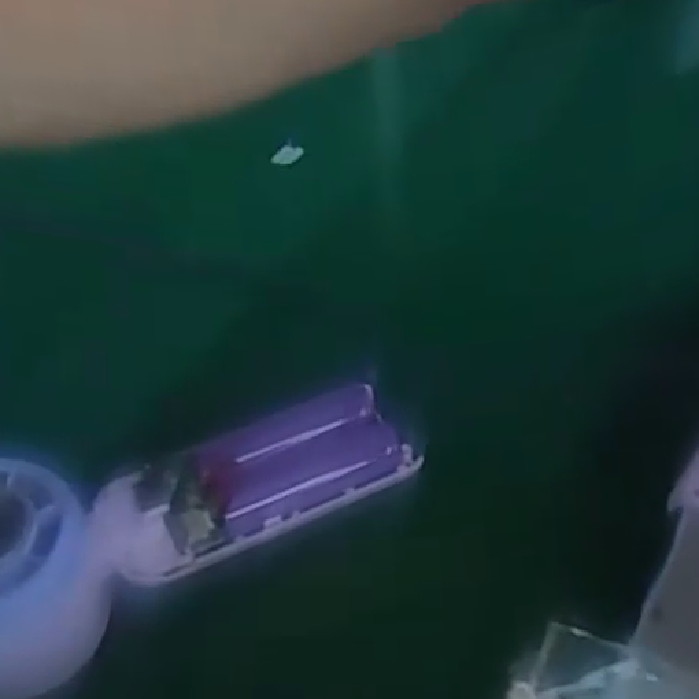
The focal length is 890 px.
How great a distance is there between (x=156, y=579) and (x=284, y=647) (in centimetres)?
14.1

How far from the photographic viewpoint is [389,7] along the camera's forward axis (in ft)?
0.800

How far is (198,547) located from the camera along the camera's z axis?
281 mm

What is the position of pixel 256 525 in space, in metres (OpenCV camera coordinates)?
(-0.030, 0.058, 0.288)

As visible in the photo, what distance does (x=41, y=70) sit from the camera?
0.727ft

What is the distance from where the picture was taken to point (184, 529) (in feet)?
0.922

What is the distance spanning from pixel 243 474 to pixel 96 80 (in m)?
0.132

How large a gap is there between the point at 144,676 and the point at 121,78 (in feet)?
0.861

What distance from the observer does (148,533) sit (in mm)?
278

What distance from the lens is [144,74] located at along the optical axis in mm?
231

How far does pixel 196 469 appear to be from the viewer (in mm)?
294

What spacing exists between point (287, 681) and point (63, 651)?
0.145m

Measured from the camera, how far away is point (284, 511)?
0.292 meters

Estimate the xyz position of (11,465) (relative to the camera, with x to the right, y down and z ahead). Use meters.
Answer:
(-0.102, 0.036, 0.271)

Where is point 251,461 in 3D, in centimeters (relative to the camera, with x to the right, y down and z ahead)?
(-3.3, 3.8, 30.1)

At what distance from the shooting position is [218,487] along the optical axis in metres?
0.292
